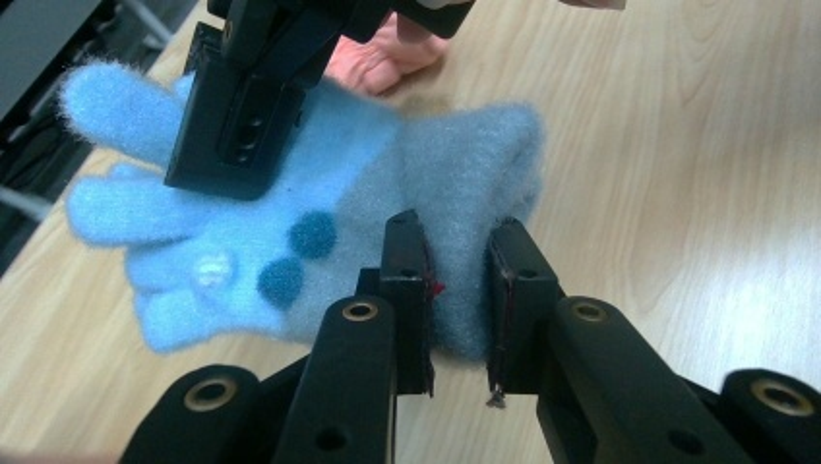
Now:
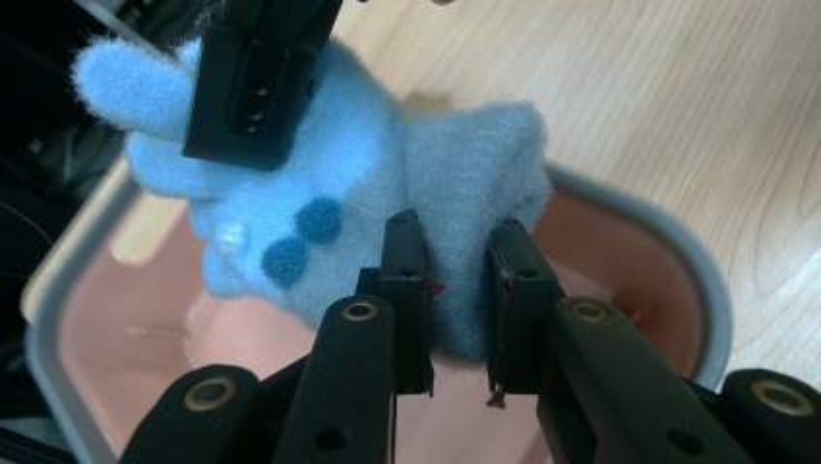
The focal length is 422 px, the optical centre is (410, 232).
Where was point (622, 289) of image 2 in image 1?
out of view
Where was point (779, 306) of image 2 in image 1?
out of view
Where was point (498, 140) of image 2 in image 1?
moved
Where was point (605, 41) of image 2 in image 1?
hidden
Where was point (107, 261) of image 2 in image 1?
out of view
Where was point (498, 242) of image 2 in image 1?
on the gripper
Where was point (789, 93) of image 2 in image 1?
hidden
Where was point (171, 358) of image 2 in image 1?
out of view
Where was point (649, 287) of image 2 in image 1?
out of view
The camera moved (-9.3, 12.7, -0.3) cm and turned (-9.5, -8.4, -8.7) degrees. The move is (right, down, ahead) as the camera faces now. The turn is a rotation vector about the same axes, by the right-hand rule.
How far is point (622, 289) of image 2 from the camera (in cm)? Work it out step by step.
Same point in image 1: out of view, so can't triangulate
Depth: about 18.2 cm
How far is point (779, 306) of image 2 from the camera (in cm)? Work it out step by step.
Same point in image 1: out of view, so can't triangulate
Depth: about 17.2 cm
